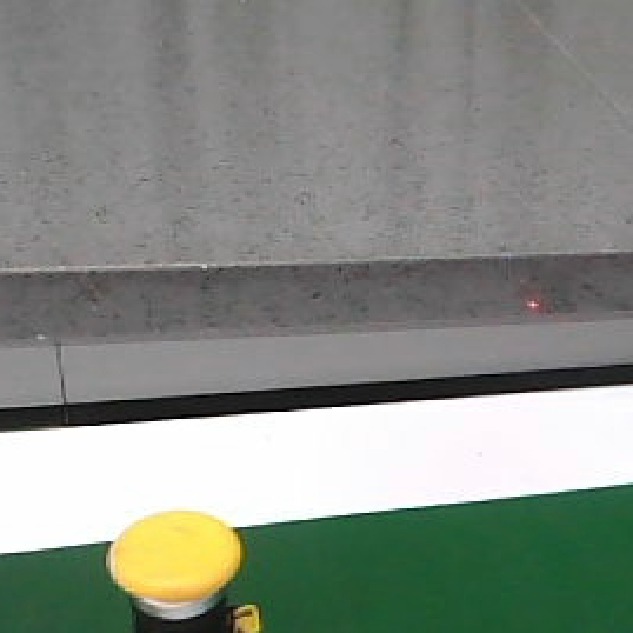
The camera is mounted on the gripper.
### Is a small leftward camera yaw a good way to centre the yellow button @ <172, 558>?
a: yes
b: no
a

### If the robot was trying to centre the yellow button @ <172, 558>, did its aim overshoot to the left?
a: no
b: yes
a

